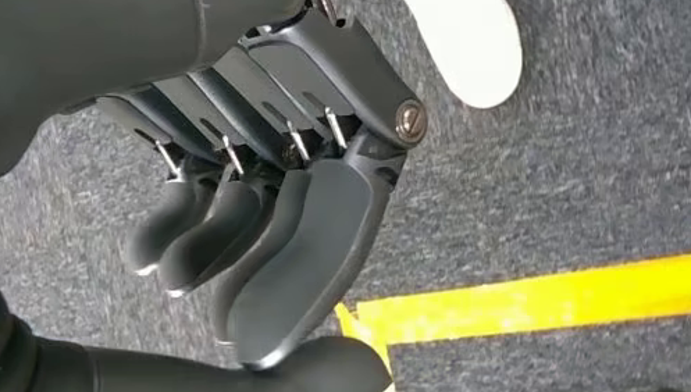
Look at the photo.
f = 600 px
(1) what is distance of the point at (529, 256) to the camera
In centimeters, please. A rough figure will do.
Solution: Its depth is about 70cm.
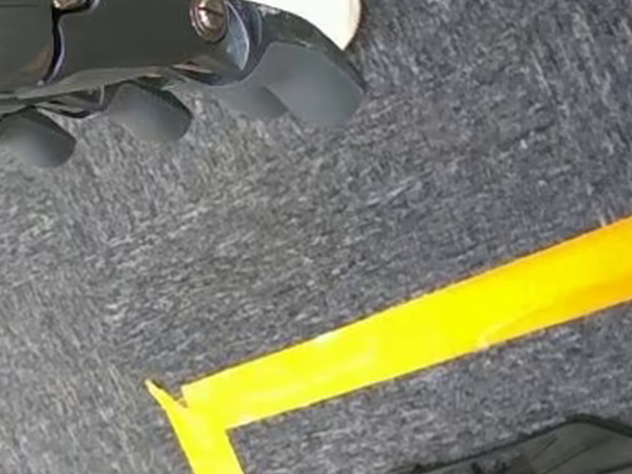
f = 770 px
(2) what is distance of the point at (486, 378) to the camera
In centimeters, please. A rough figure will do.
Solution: Its depth is about 73cm.
